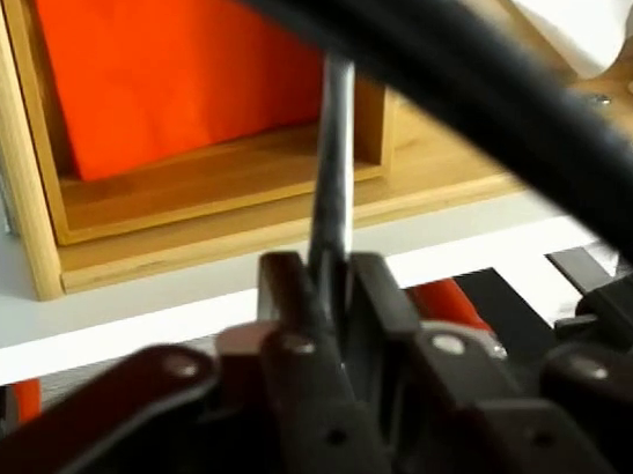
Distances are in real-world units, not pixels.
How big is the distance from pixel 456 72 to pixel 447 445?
0.058 m

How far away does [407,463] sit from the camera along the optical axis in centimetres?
13.6

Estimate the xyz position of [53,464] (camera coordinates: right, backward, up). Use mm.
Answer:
(-31, -96, -27)

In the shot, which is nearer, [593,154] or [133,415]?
[593,154]

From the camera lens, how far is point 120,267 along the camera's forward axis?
354mm

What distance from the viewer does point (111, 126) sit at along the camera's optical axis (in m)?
0.384

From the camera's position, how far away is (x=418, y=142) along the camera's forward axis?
16.89 inches

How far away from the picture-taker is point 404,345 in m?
0.138

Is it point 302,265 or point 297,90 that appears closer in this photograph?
point 302,265

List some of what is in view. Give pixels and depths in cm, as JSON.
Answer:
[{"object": "slender silvery fork", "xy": [337, 135], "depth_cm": 16.3}]

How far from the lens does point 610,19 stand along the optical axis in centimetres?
45.5

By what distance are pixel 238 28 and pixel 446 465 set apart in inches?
11.80

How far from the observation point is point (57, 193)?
0.350 meters

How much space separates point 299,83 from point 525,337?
187 mm

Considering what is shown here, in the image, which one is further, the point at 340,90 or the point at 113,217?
the point at 113,217

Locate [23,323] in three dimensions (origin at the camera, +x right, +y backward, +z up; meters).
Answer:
(-0.121, -0.338, -0.036)

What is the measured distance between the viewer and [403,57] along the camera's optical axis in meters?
0.077

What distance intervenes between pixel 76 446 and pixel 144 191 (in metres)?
0.294
